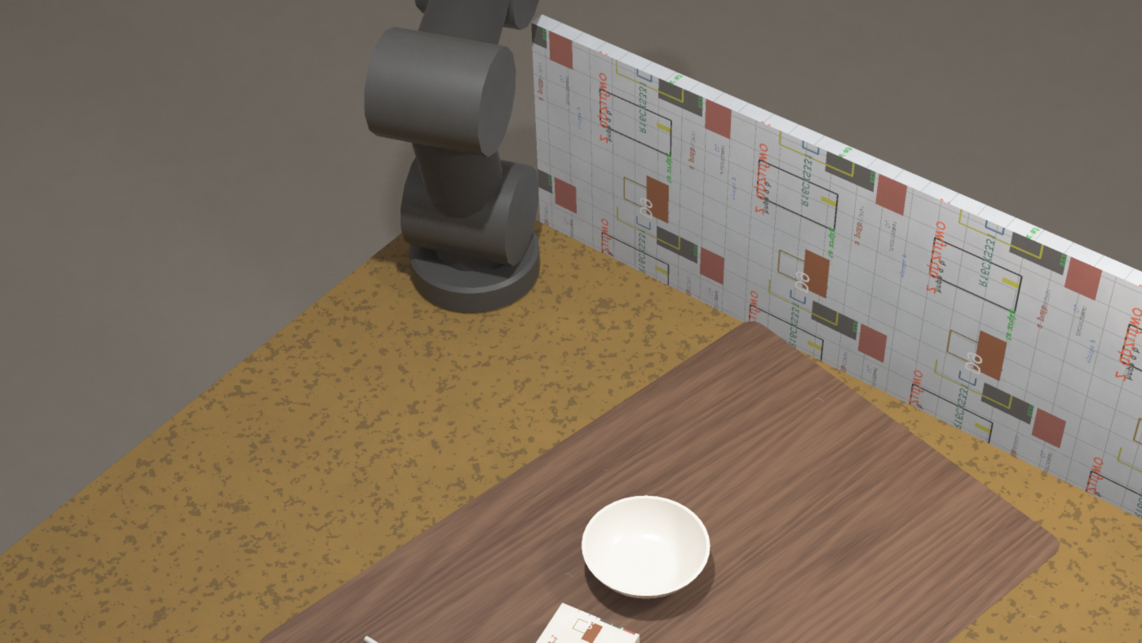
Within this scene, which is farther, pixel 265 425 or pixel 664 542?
pixel 265 425

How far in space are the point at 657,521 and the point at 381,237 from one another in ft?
5.360

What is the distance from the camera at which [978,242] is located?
73.07 inches

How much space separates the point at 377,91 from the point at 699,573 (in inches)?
21.06

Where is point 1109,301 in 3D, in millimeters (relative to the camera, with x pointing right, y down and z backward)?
(521, -19, -1792)

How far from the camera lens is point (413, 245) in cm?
194.0

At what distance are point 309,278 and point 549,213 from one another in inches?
39.52

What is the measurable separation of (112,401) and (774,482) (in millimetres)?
1537

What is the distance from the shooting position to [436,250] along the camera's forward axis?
1936mm

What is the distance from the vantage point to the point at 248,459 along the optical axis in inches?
70.89

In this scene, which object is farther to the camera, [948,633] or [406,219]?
[406,219]

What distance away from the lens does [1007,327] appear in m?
1.898

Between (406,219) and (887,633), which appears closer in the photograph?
(887,633)

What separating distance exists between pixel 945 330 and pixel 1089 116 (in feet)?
5.429

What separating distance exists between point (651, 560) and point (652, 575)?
0.059 feet

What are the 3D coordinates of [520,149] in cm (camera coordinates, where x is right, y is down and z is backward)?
(-9.4, -31.8, -342.7)

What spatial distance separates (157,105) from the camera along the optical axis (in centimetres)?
354.9

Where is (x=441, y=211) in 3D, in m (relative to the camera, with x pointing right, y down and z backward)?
(-0.131, -0.111, -1.880)

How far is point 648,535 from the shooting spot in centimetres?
171.4

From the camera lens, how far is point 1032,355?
1899mm

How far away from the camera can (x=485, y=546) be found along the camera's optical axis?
1716 mm
